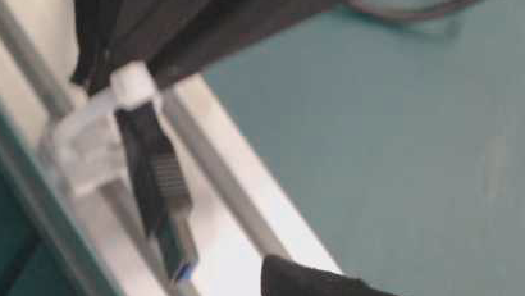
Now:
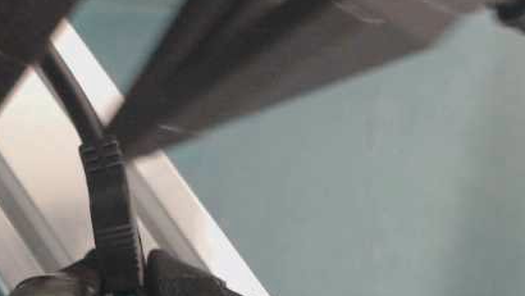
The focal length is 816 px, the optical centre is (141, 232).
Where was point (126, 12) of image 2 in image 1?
[251, 64]
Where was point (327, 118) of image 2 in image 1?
[446, 168]
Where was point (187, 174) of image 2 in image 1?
[311, 227]
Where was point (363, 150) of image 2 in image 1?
[481, 200]
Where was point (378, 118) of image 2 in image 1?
[497, 167]
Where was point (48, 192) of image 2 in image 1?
hidden
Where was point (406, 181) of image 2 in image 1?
out of view
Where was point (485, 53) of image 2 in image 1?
out of view
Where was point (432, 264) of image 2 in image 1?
out of view
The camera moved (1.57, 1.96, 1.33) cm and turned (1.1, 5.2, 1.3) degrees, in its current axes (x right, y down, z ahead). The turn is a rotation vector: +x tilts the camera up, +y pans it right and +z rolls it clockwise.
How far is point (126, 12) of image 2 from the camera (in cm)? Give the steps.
Match in image 1: (251, 64)
Lens distortion: small
Corrected for the turn = (251, 64) rotated by (-1.1, -5.2, -1.3) degrees = (172, 80)
Shift in y = 80 - 12 = 68 px
Pixels from centre = 80 - 232 = -152 px
Depth = (focal length · move down - pixels from centre · move ahead) / shift = (816 · 1.96 - (-152) · 1.33) / 68 = (1599.36 - (-202.16)) / 68 = 1801.52 / 68 = 26.5 cm
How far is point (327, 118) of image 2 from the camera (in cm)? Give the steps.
Match in image 1: (446, 168)
Lens distortion: small
Corrected for the turn = (446, 168) rotated by (-1.1, -5.2, -1.3) degrees = (363, 179)
Shift in y = 179 - 118 = 61 px
Pixels from centre = 179 - 232 = -53 px
Depth = (focal length · move down - pixels from centre · move ahead) / shift = (816 · 1.96 - (-53) · 1.33) / 61 = (1599.36 - (-70.49)) / 61 = 1669.85 / 61 = 27.4 cm
